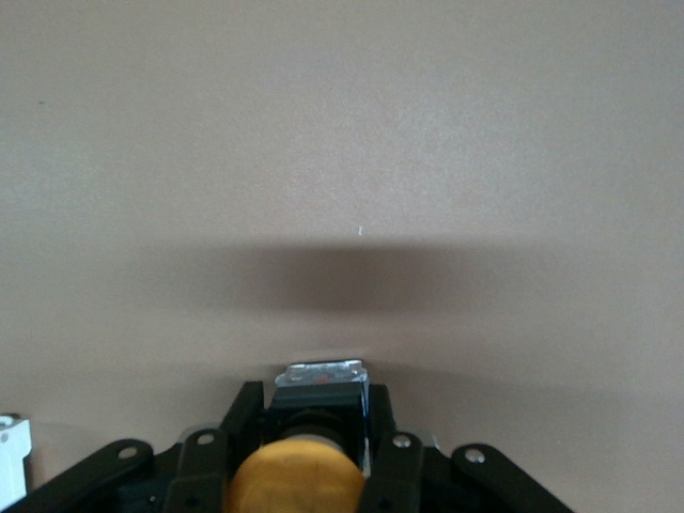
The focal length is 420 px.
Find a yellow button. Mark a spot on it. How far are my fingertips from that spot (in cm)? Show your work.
Where the fingertips would meet: at (317, 408), depth ≈ 16.4 cm
Yellow button: at (305, 449), depth ≈ 10.6 cm
Ahead = object depth - fingertip depth = 10.6 - 16.4 = -5.8 cm
Right of the fingertips ≈ 0.1 cm
Down from the fingertips ≈ -1.1 cm
Total distance = √(ahead² + right² + down²) = √((-5.8)² + 0.1² + (-1.1)²) = 5.9 cm
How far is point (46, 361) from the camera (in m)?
0.195
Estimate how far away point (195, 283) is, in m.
0.185
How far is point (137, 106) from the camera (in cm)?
18.0
